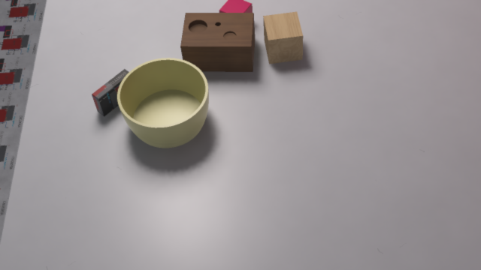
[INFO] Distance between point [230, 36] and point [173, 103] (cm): 11.6 centimeters
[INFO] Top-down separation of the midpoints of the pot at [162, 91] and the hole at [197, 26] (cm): 12.4 centimeters
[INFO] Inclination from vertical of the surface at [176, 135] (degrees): 7 degrees
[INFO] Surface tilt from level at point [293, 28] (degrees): 0 degrees
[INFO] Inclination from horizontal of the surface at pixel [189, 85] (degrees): 76 degrees
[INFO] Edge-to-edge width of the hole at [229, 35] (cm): 1.7 centimeters
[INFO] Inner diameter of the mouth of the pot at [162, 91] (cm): 10.6 centimeters
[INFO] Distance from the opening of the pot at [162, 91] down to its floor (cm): 5.0 centimeters
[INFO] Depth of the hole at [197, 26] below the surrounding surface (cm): 0.8 centimeters
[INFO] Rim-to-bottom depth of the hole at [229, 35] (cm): 0.3 centimeters
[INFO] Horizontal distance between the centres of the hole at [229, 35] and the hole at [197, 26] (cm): 4.7 centimeters
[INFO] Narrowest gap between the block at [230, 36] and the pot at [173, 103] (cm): 2.8 centimeters
